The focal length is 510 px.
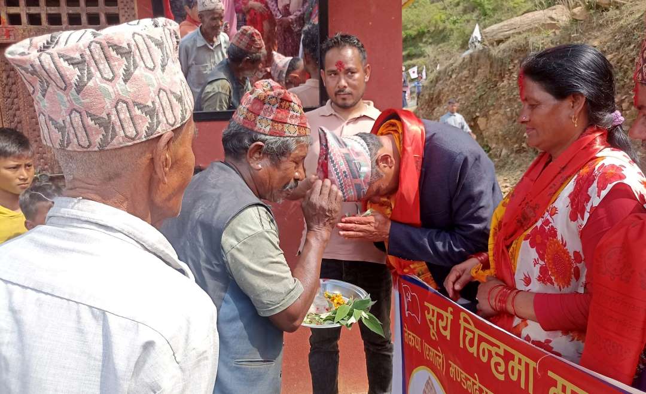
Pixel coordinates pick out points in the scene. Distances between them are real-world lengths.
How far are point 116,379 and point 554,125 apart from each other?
185 centimetres

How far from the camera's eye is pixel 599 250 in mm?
1569

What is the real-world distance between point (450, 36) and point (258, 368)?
30011 mm

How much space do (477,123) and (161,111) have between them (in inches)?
665

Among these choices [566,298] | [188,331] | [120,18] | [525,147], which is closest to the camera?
[188,331]

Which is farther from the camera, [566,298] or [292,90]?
[292,90]

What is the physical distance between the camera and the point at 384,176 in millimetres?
2721

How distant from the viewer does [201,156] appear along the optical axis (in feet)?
11.8

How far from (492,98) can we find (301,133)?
1544 centimetres

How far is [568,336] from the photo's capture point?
6.28ft

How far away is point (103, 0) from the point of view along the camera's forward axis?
11.1 ft

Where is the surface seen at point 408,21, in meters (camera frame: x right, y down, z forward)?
(5.38, -11.07, 32.06)

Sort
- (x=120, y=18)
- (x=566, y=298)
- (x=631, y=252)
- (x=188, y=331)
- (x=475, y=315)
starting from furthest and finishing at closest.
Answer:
(x=120, y=18) → (x=475, y=315) → (x=566, y=298) → (x=631, y=252) → (x=188, y=331)

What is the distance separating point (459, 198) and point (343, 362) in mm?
1957

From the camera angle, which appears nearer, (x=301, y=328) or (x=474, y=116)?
(x=301, y=328)

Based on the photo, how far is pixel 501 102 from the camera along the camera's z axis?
1577 centimetres

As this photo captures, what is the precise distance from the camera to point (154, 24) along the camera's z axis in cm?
109

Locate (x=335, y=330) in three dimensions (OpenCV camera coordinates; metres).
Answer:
(0.08, 0.87, 3.28)

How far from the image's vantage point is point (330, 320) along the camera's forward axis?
2512mm

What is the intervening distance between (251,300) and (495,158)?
14.9 m

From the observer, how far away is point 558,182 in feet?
6.44

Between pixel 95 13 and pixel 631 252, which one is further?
pixel 95 13

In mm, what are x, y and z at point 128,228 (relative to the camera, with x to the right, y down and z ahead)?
(-359, 59, 939)
